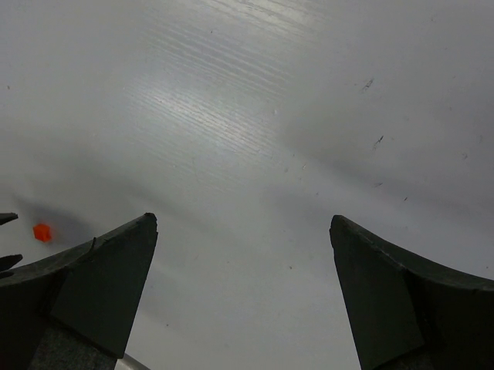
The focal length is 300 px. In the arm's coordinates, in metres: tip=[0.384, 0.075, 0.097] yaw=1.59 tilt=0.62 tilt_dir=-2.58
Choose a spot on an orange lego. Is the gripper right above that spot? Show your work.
Orange lego: pixel (42, 231)
Where the gripper would land: (287, 171)
Gap right in the image: about -0.286 m
Gap up in the image: about -0.104 m
Image right, in the arm's axes = (cos(yaw), sin(yaw)) = (cos(1.59), sin(1.59)) = (-0.019, 1.000)
Image up, in the arm's axes = (-sin(yaw), cos(yaw)) = (-1.000, -0.019)
Move = gap right * image right + gap up * image up = -0.286 * (-0.019, 1.000) + (-0.104) * (-1.000, -0.019) = (0.109, -0.284) m
New position = tip + move = (0.384, 0.075) + (0.109, -0.284) = (0.493, -0.209) m
Distance to move = sqrt(0.109^2 + (-0.284)^2) = 0.304 m
Lined up (within 0.02 m)? 0.304 >= 0.02, so no
